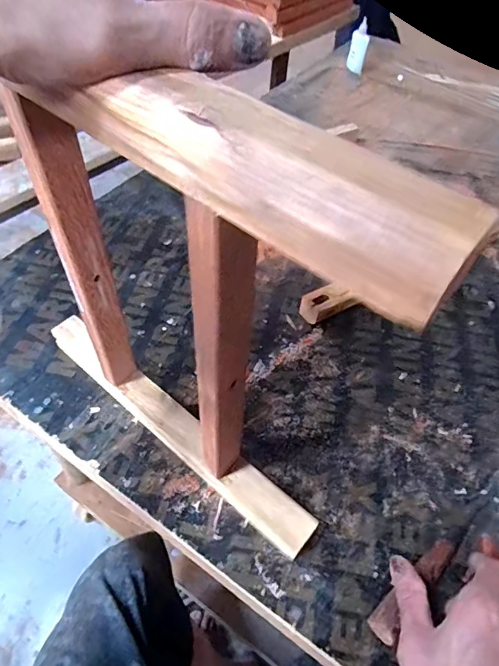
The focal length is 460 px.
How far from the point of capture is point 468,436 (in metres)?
0.47

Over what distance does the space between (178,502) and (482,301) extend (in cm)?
44.6

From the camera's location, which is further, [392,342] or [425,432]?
[392,342]

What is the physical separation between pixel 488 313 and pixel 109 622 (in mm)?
590

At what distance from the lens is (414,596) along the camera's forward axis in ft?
1.10

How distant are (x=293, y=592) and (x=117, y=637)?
27.9 centimetres

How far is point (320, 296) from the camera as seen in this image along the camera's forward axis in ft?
1.77

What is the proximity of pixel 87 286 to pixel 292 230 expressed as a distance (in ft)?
0.77

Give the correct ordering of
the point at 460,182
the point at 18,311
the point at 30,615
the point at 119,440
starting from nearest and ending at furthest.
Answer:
the point at 119,440 → the point at 18,311 → the point at 460,182 → the point at 30,615

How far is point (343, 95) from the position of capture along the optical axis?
91.0 centimetres

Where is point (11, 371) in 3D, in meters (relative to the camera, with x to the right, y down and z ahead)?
(-0.251, 0.040, 0.484)

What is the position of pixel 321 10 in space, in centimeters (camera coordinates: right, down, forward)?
(16.1, -72.4, 103.0)

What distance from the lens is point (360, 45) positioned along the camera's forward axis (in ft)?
3.10

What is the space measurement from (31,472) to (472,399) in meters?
1.03

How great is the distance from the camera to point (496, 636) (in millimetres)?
285

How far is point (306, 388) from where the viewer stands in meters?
0.49

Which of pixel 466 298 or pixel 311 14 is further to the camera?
pixel 311 14

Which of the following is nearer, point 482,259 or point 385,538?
point 385,538

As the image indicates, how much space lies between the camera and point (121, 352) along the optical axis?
0.42 metres

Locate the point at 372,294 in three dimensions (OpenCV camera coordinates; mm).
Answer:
(39, -12, 146)

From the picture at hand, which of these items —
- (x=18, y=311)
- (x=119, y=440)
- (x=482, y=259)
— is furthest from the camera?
(x=482, y=259)

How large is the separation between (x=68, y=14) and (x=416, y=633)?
0.39 m

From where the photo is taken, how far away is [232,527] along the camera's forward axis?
40.3cm
